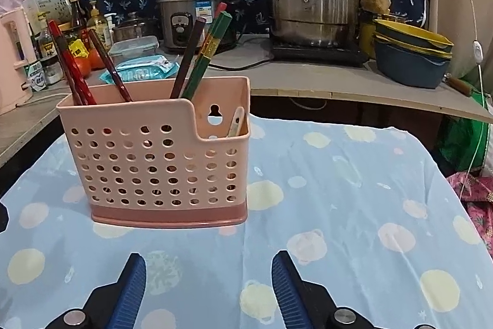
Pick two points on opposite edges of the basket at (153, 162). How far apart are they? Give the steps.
Real size ≈ 15.8 cm
Edge pixels: (152, 80), (159, 227)
Size in pixels = √((159 − 152)² + (227 − 80)²) = 147 px
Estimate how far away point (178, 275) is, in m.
0.268
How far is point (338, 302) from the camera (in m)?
0.228
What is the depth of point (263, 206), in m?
0.335
